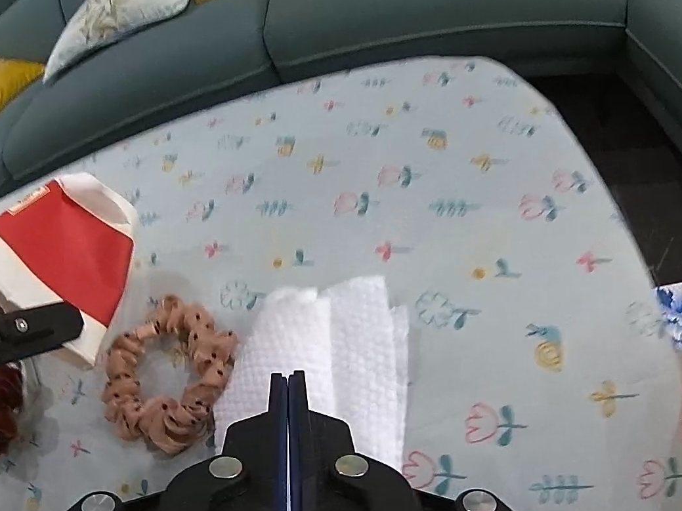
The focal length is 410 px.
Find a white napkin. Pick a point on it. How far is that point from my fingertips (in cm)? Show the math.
Where the fingertips would meet: at (292, 398), depth ~ 12.9 cm
White napkin: at (342, 335), depth ~ 15.9 cm
Ahead = object depth - fingertip depth = 15.9 - 12.9 = 3.0 cm
Right of the fingertips ~ 2.0 cm
Down from the fingertips ~ -1.7 cm
Distance = sqrt(ahead**2 + right**2 + down**2) = sqrt(3.0**2 + 2.0**2 + (-1.7)**2) = 4.0 cm
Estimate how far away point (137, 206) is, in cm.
28.0
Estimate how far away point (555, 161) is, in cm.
18.1
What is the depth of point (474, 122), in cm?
21.5
